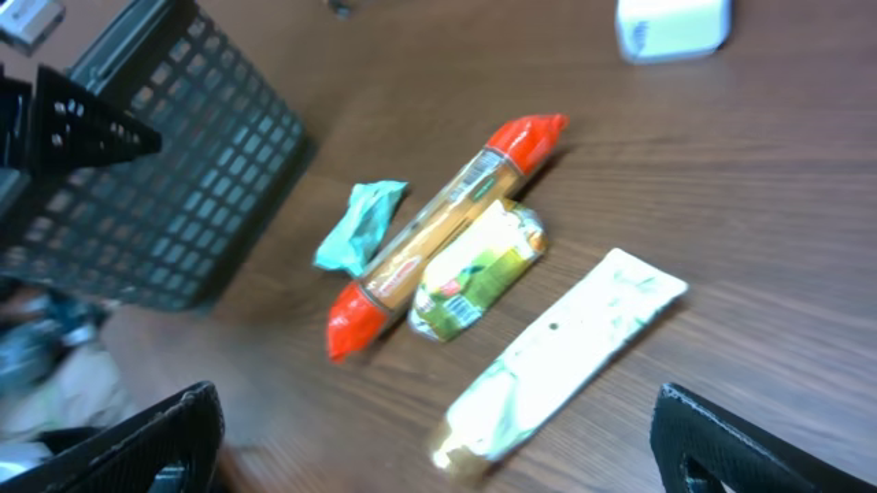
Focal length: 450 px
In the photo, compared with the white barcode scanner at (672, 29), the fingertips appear lower.
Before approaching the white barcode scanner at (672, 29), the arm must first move 8.5 in right and 3.3 in up.
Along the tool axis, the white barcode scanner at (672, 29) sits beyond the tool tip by 15.0 in.
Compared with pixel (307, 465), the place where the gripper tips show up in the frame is higher.
